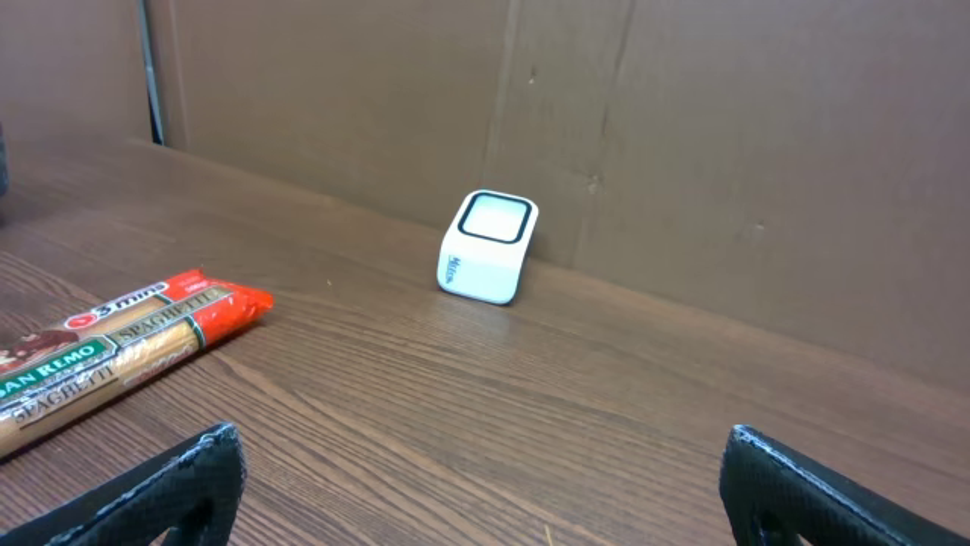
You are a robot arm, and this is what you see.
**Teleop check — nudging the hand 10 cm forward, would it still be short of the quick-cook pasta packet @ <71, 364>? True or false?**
True.

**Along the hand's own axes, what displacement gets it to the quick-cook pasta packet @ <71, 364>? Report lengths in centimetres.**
Shift 27 cm left, 12 cm down and 19 cm forward.

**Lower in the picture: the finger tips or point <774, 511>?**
In the picture, point <774, 511> appears lower than the finger tips.

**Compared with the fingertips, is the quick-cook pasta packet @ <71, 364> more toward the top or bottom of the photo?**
The quick-cook pasta packet @ <71, 364> is closer to the top edge than the fingertips.

